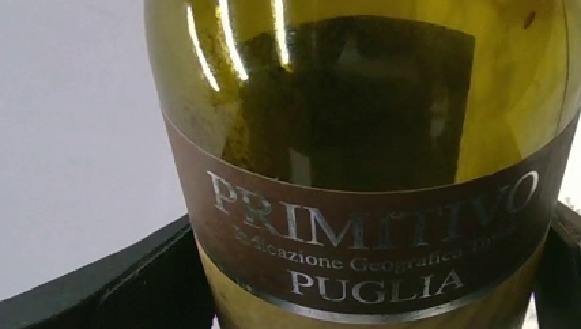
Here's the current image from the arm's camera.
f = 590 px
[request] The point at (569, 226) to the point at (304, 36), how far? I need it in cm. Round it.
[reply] About 8 centimeters apart.
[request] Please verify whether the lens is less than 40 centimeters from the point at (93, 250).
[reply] nope
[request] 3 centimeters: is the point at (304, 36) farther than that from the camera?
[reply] yep
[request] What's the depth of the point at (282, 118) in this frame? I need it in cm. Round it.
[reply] 7 centimeters, roughly.
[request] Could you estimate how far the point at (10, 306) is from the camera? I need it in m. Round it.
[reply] 0.09 meters from the camera.
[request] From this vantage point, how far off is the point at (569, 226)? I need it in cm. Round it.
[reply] I'd estimate 11 centimeters.
